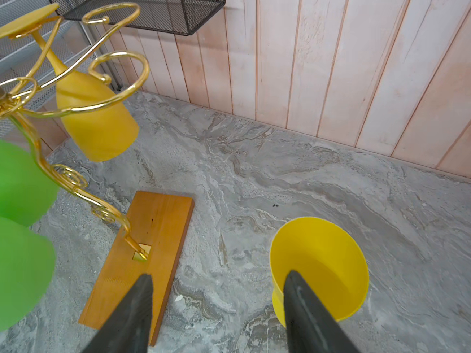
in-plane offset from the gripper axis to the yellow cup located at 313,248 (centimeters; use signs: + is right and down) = (+11, +12)
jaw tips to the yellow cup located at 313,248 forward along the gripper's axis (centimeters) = 13
